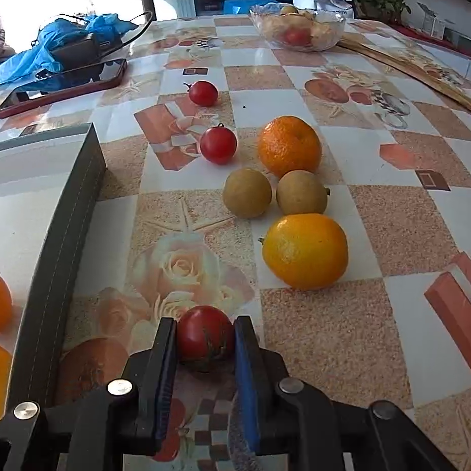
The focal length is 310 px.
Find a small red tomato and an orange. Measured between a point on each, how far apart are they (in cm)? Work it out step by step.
Small red tomato: pixel (217, 142), depth ≈ 17.8 cm
Orange: pixel (305, 249), depth ≈ 11.8 cm
Offset across the image ≈ 7.1 cm
Depth offset = 17.8 - 11.8 = 6.0 cm
Straight-line distance = √(offset across the image² + depth offset²) = √(7.1² + 6.0²) = 9.3 cm
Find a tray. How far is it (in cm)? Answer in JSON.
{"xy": [8, 208], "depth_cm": 18.4}
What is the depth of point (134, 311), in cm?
13.6
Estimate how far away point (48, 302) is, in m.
0.12
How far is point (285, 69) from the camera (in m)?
0.28
